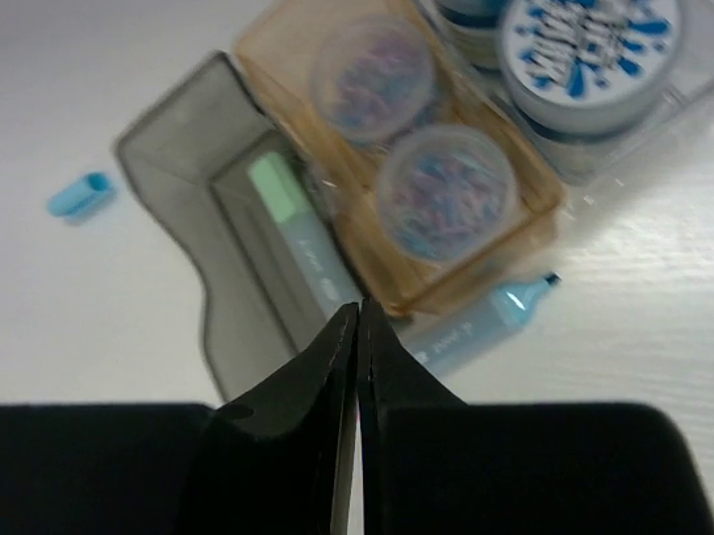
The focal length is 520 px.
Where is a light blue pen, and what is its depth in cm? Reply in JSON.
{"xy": [489, 321], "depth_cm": 24.0}
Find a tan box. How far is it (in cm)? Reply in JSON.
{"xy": [514, 239], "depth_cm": 19.3}
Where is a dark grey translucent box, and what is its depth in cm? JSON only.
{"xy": [172, 186], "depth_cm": 29.1}
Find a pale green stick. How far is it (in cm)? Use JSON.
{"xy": [276, 182], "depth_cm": 28.4}
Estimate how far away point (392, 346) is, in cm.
10.7
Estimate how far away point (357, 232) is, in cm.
22.2
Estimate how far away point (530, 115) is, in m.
0.197
